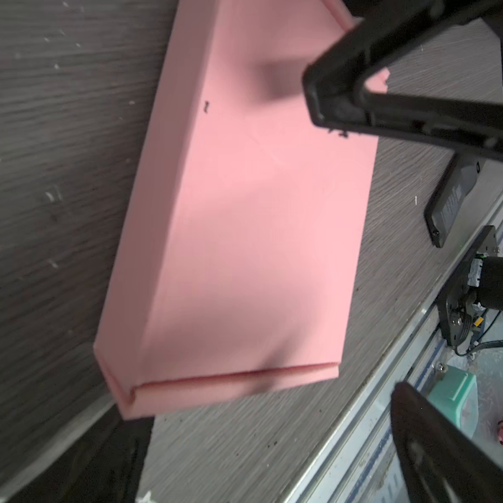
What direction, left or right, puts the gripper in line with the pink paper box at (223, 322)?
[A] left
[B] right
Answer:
[A] left
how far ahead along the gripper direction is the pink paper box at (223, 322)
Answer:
1.2 centimetres.
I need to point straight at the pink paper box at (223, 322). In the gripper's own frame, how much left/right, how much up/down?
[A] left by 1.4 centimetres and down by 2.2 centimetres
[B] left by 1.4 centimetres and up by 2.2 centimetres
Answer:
[B] left by 1.4 centimetres and up by 2.2 centimetres
